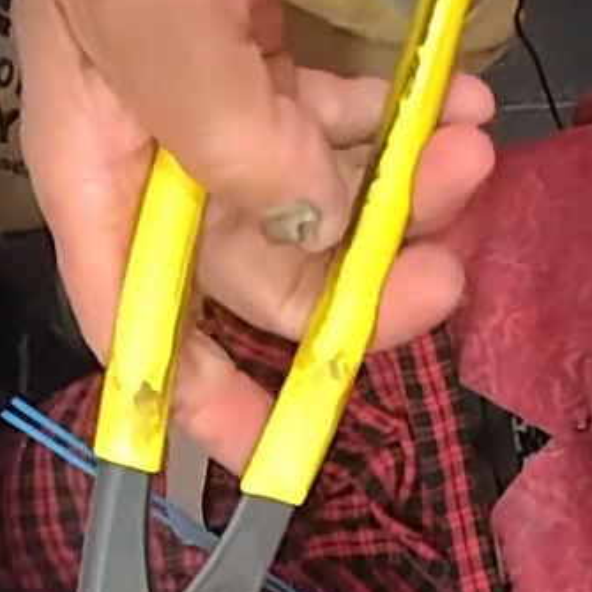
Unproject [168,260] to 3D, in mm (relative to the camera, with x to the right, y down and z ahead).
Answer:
(-25, -7, 196)

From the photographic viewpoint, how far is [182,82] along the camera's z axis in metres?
0.18

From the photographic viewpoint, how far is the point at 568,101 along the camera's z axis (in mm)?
1228

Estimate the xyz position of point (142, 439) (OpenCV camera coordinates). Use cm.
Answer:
(-3.0, 2.8, 19.6)

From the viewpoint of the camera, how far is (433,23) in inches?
8.21

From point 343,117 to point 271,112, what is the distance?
0.05m

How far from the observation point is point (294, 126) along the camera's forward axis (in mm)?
188

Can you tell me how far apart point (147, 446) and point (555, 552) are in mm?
289

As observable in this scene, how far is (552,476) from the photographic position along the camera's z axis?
1.418 feet

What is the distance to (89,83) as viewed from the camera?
0.610 feet

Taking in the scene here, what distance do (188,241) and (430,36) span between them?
67 millimetres

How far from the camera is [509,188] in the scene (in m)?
0.52

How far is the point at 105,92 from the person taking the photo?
18.7 cm

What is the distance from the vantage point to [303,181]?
19.0 centimetres

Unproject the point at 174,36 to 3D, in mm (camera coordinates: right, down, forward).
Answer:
(-21, -45, 172)

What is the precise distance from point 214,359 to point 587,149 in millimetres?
356
